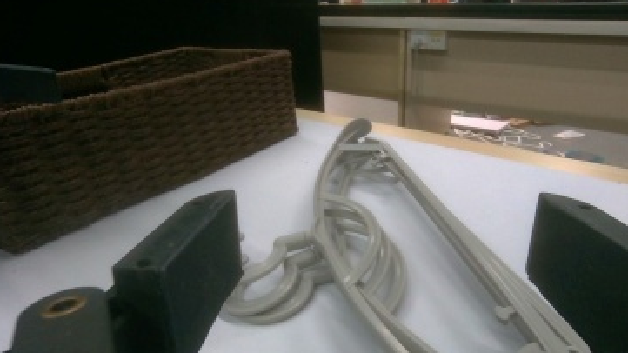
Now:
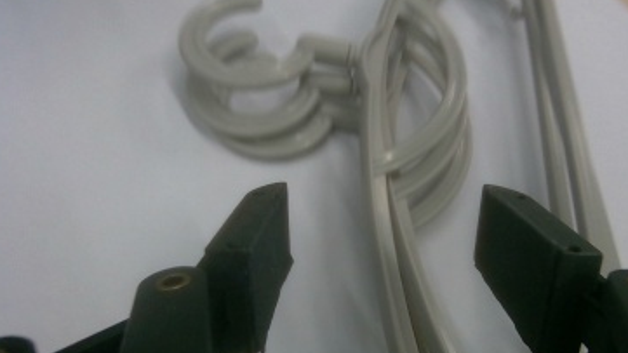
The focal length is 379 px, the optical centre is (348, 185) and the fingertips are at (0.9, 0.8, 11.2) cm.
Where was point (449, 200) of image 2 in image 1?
[404, 291]
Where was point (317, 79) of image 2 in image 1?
[293, 259]
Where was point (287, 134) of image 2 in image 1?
[285, 301]
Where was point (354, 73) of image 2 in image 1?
[313, 247]
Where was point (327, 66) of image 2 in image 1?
[296, 250]
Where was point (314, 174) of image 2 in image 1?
[314, 316]
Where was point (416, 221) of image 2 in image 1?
[388, 307]
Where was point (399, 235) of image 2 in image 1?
[379, 313]
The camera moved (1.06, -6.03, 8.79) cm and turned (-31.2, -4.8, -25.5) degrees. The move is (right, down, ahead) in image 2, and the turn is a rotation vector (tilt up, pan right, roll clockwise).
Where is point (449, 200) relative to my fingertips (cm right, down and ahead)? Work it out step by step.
Same point in image 1: (404, 291)
Lens distortion: small
With the camera's turn undone = (404, 291) rotated by (31.2, 4.8, 25.5) degrees = (430, 108)
Parallax in y = 108 - 200 = -92 px
Pixels from centre = 108 - 185 = -77 px
Depth = (focal length · move down - pixels from centre · move ahead) / parallax = (379 · (-6.03) - (-77) · 8.79) / (-92) = (-2285.37 - (-676.83)) / (-92) = -1608.54 / (-92) = 17.5 cm
Right of the camera = (x - centre x) · depth / focal length = (449 - 348) · 17.5 / 379 = 4.7 cm
Down from the camera = (y - centre y) · depth / focal length = (200 - 185) · 17.5 / 379 = 0.7 cm
Offset = (right, down, depth) - fingertips = (4.7, 0.7, 17.5) - (0.9, 0.8, 11.2) = (3.8, -0.1, 6.3) cm
Is that point where the fingertips would close? no
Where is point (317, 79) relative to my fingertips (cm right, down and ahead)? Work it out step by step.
Same point in image 1: (293, 259)
Lens distortion: small
With the camera's turn undone = (293, 259) rotated by (31.2, 4.8, 25.5) degrees = (343, 27)
Parallax in y = 27 - 79 = -52 px
Pixels from centre = 27 - 185 = -158 px
Depth = (focal length · move down - pixels from centre · move ahead) / parallax = (379 · (-6.03) - (-158) · 8.79) / (-52) = (-2285.37 - (-1388.82)) / (-52) = -896.55 / (-52) = 17.2 cm
Right of the camera = (x - centre x) · depth / focal length = (317 - 348) · 17.2 / 379 = -1.4 cm
Down from the camera = (y - centre y) · depth / focal length = (79 - 185) · 17.2 / 379 = -4.8 cm
Offset = (right, down, depth) - fingertips = (-1.4, -4.8, 17.2) - (0.9, 0.8, 11.2) = (-2.3, -5.6, 6.0) cm
Is that point where the fingertips would close? no
